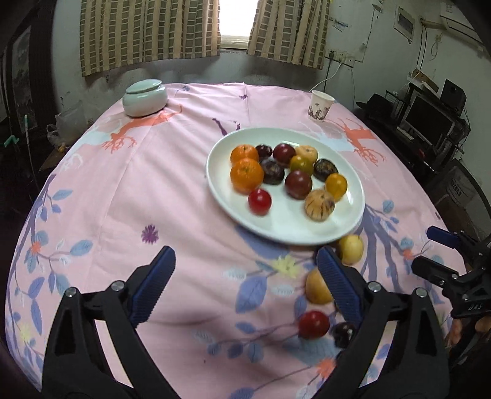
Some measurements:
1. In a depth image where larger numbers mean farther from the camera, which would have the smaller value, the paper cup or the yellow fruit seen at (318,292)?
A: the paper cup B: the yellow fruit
B
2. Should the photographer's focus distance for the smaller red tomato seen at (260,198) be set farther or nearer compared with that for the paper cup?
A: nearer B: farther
A
